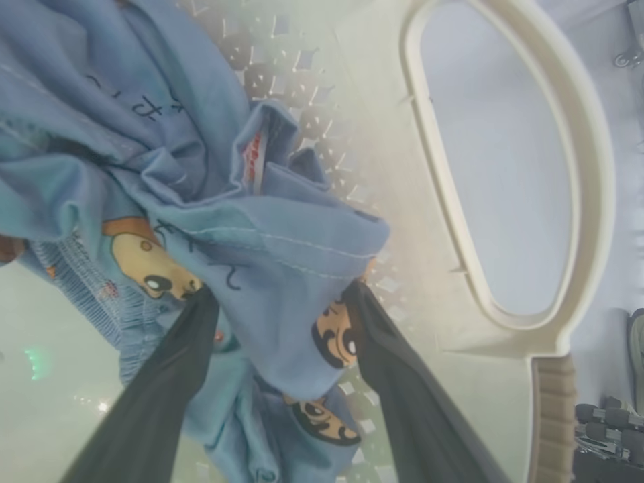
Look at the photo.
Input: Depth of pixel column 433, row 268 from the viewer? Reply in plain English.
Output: Pixel column 433, row 268 appears at a camera distance of 11 cm.
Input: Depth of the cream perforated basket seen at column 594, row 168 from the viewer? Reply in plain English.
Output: The cream perforated basket seen at column 594, row 168 appears at a camera distance of 8 cm.
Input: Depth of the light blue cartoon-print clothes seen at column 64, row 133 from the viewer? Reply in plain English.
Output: The light blue cartoon-print clothes seen at column 64, row 133 appears at a camera distance of 7 cm.
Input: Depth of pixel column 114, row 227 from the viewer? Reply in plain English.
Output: Pixel column 114, row 227 appears at a camera distance of 8 cm.
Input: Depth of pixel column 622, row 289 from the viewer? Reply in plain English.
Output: Pixel column 622, row 289 appears at a camera distance of 78 cm.
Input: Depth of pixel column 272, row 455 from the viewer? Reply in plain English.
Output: Pixel column 272, row 455 appears at a camera distance of 11 cm.
